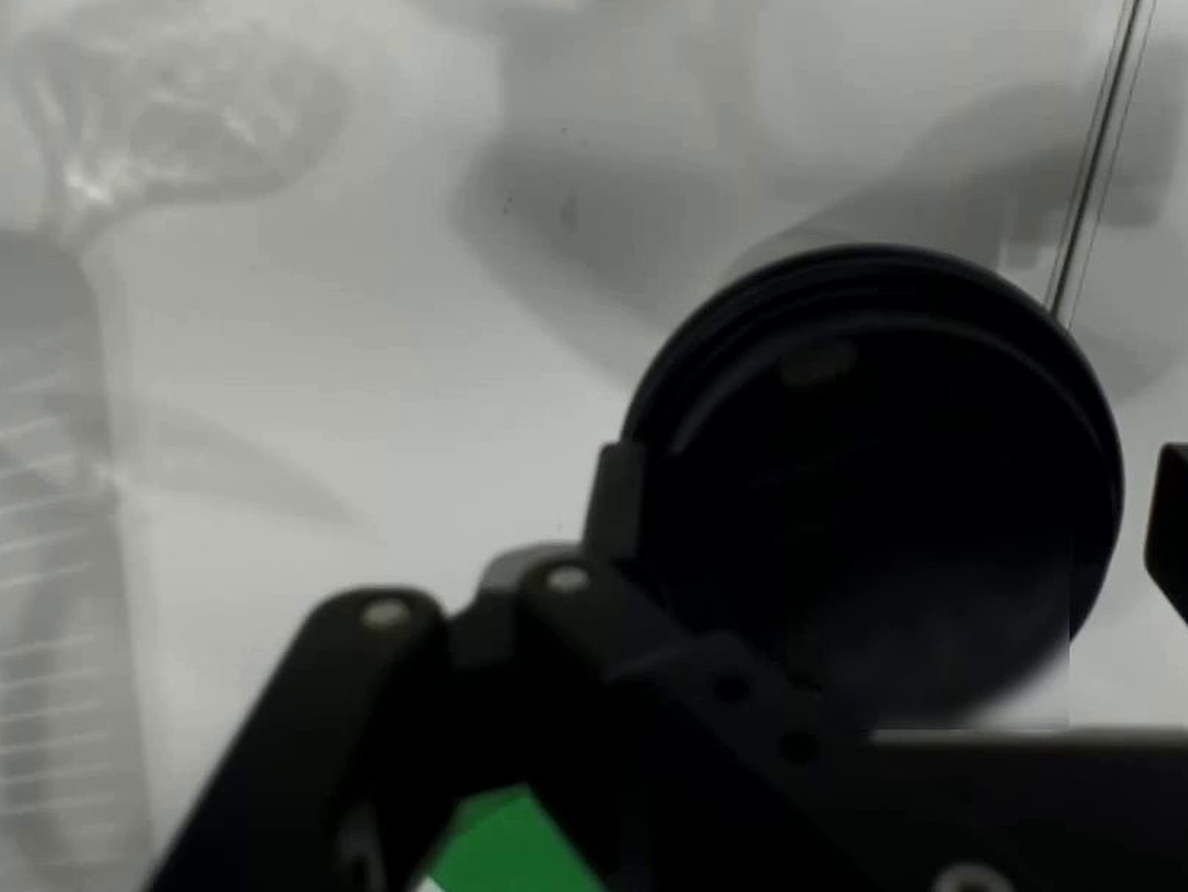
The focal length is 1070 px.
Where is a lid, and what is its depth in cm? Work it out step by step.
Location: (873, 429)
Edges: (663, 348), (1097, 594)
Span in the image = √((1097 − 663)² + (594 − 348)²) = 499 px
True span ≈ 7.7 cm
Depth = focal length × true span ÷ span in the image = 1070 × 7.7 ÷ 499 = 16.5 cm
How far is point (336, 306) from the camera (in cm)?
25.3
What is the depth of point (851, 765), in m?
0.083
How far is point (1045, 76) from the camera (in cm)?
23.8
